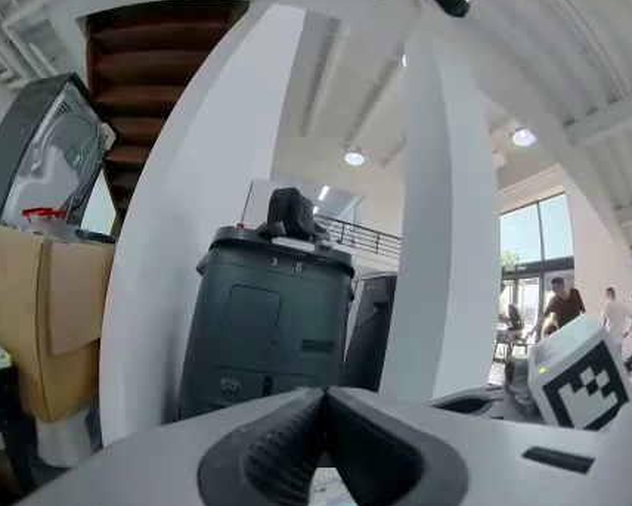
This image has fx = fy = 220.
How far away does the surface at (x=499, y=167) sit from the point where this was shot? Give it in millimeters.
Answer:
4449 millimeters
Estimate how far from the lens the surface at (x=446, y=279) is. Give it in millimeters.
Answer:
467 millimeters
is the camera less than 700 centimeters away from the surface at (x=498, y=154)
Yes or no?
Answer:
yes
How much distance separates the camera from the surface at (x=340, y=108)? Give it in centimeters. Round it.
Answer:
467 centimeters
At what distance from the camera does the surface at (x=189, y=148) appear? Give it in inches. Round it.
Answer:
27 inches
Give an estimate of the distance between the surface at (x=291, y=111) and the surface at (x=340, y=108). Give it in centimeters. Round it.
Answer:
108 centimeters
